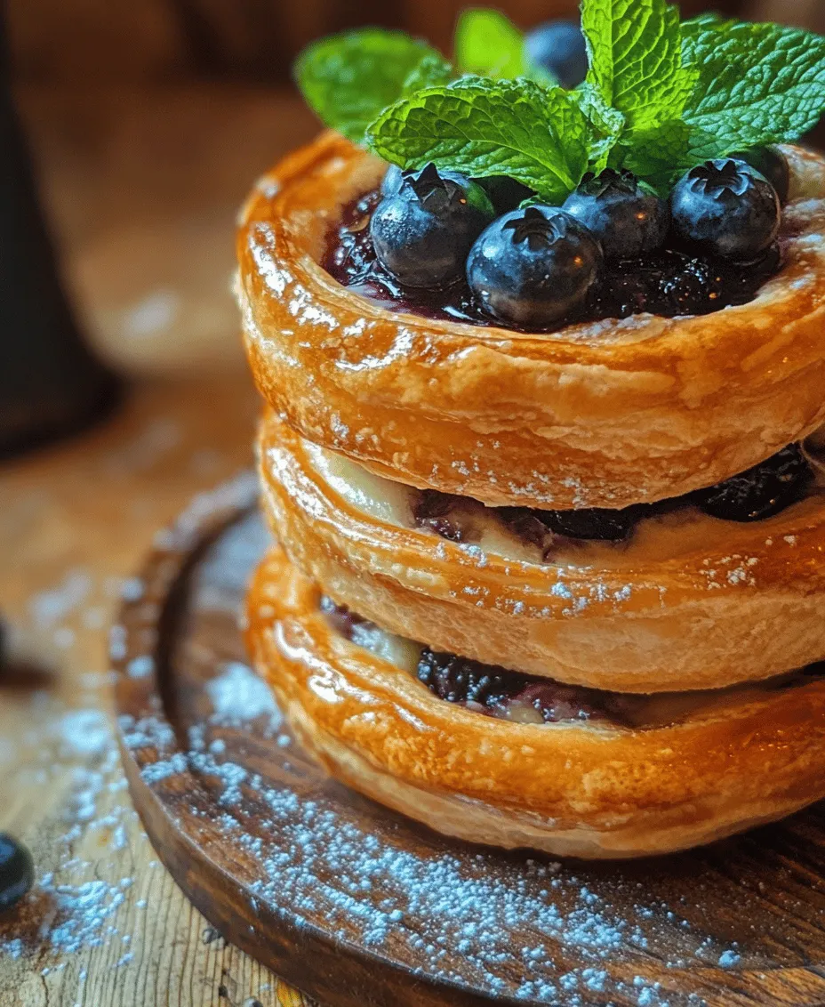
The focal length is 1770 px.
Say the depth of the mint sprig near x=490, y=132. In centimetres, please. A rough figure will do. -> 22 centimeters
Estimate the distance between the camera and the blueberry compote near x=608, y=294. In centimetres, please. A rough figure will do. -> 22 centimeters
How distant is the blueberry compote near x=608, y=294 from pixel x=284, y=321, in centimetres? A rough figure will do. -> 4 centimeters
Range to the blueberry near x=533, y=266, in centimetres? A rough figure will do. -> 21 centimeters
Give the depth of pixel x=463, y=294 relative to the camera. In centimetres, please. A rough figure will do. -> 22 centimeters
